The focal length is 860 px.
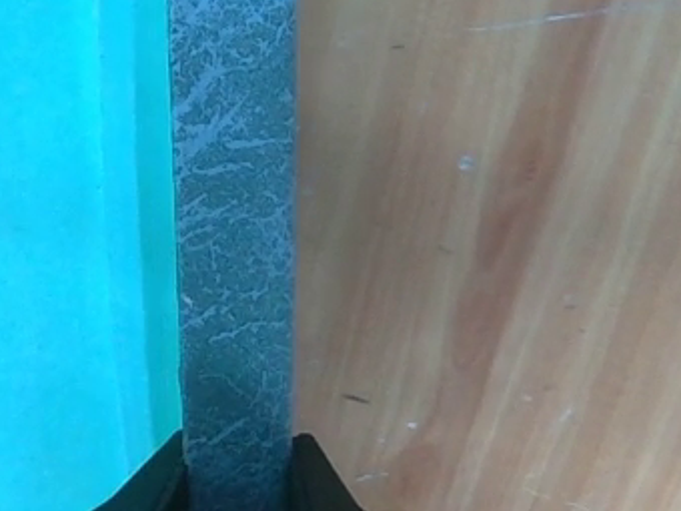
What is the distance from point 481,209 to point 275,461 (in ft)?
0.34

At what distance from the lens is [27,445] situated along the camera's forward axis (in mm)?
207

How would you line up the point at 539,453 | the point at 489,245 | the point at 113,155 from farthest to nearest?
1. the point at 539,453
2. the point at 489,245
3. the point at 113,155

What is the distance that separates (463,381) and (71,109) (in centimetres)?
11.6

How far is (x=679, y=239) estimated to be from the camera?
21.7 cm

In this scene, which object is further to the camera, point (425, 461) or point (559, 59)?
point (425, 461)

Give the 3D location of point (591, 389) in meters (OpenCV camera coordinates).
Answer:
(0.065, 0.035, 0.227)

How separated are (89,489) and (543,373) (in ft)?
0.40

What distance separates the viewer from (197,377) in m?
0.12

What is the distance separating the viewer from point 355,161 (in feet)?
0.66

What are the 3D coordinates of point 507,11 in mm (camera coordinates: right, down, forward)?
(36, -52, 194)

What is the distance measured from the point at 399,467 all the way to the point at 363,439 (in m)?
0.01

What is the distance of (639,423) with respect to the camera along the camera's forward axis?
0.23m

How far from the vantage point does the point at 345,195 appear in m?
0.20

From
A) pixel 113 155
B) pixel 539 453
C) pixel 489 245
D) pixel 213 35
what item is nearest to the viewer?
pixel 213 35

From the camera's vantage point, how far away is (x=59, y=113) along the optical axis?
0.18 meters

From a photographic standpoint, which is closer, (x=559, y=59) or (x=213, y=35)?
(x=213, y=35)

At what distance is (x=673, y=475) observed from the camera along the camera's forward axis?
239 millimetres

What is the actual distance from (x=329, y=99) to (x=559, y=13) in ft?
0.17

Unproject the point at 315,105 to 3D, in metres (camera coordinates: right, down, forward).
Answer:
(-0.006, -0.033, 0.195)

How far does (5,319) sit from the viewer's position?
19.6cm

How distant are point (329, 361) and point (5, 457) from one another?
0.09 meters

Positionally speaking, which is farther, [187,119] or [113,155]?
[113,155]
